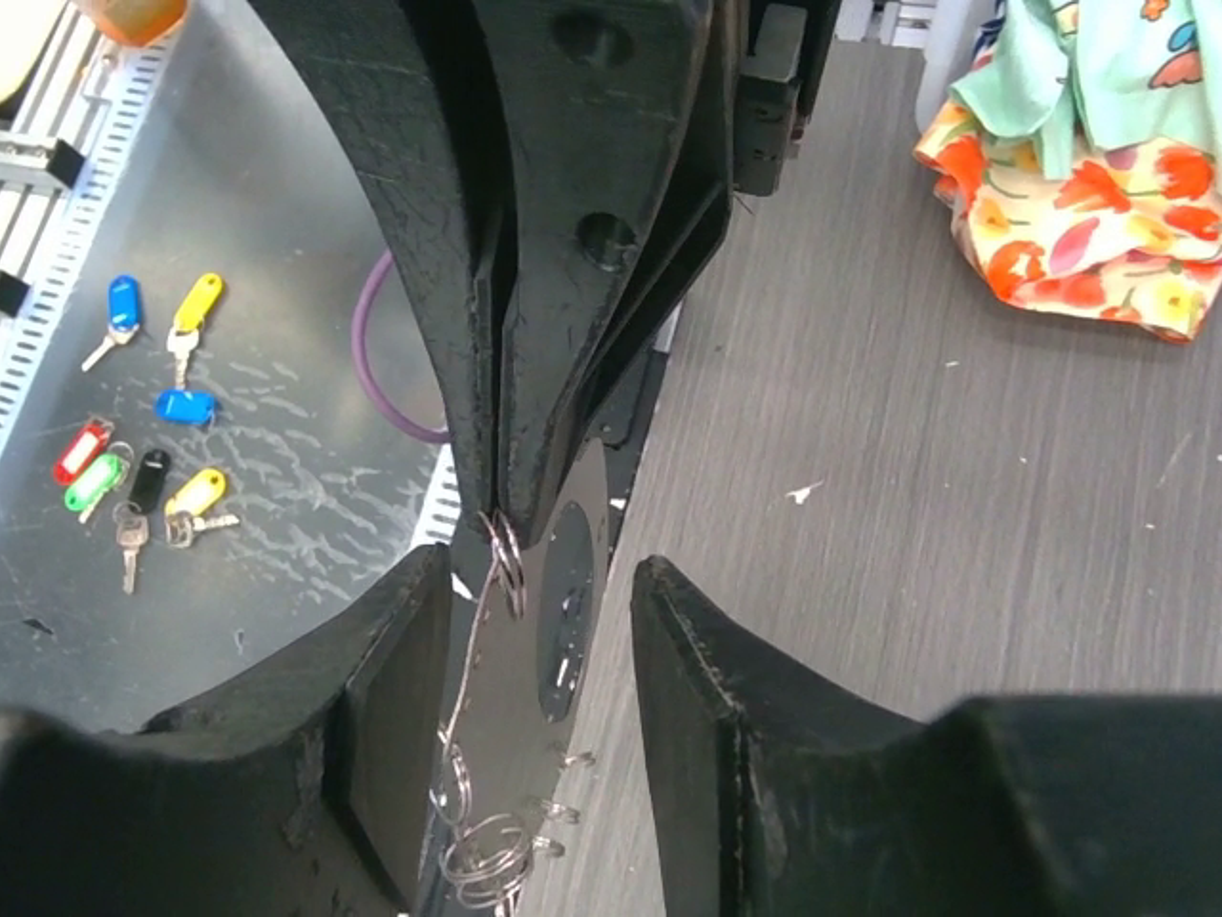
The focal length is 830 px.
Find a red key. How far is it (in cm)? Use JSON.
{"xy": [90, 440], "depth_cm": 59.3}
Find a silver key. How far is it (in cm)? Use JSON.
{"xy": [117, 339], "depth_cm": 61.5}
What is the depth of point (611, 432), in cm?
52.5
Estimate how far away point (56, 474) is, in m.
0.600
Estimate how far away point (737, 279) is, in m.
0.537
